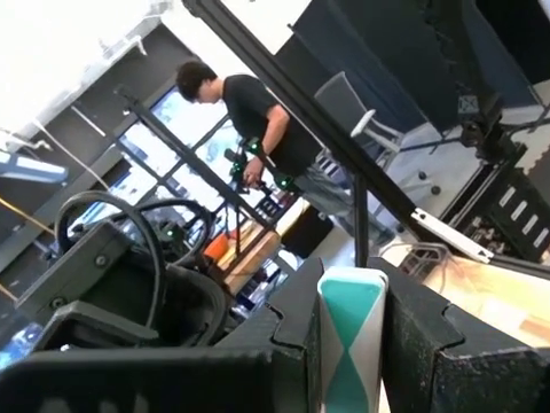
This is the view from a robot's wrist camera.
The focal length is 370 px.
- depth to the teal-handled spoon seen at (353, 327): 8cm.
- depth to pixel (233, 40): 62cm.
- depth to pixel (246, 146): 223cm.
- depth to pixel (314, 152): 224cm.
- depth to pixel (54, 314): 19cm.
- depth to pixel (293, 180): 232cm.
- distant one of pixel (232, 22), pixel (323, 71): Pixel (323, 71).
